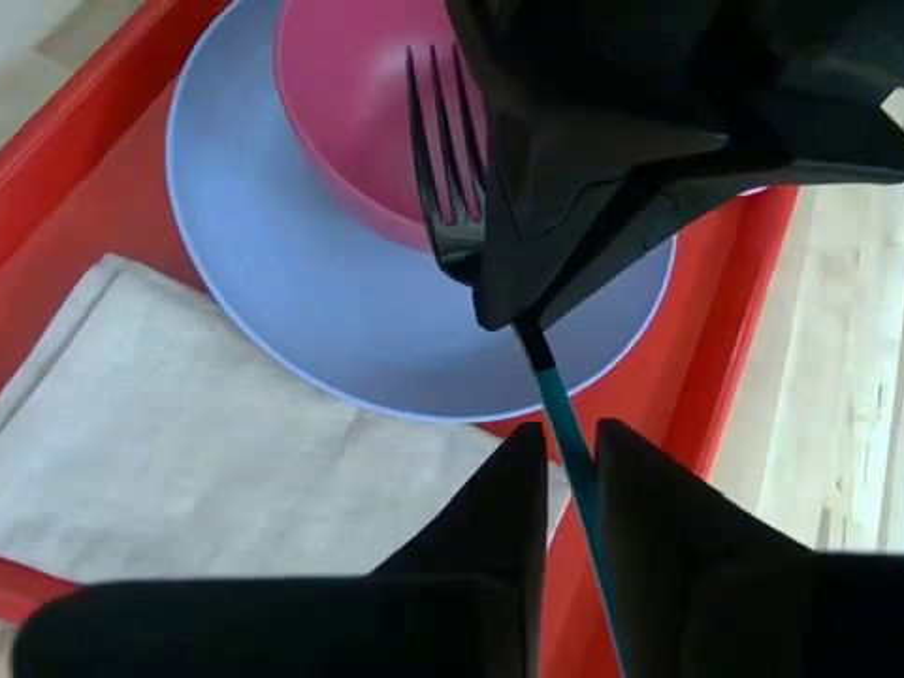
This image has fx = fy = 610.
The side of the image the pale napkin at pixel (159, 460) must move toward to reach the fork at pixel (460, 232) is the right.
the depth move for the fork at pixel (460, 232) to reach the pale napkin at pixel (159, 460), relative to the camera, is farther
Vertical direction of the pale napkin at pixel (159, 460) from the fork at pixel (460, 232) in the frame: down
